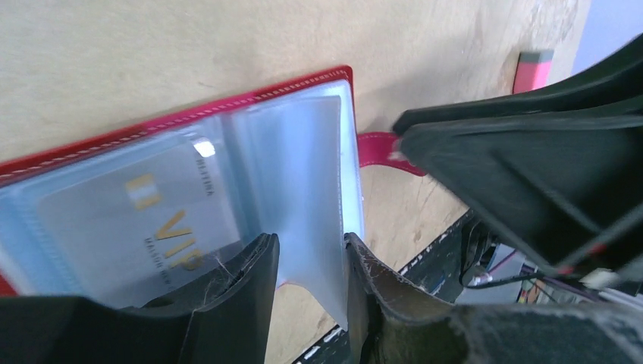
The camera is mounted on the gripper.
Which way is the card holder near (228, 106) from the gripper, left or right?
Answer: Left
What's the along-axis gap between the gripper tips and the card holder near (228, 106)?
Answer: Approximately 1.1 in
